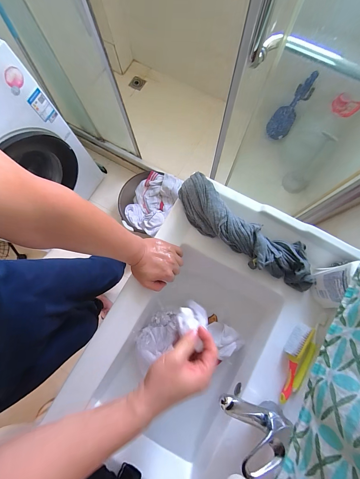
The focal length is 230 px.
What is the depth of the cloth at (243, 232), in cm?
52.8
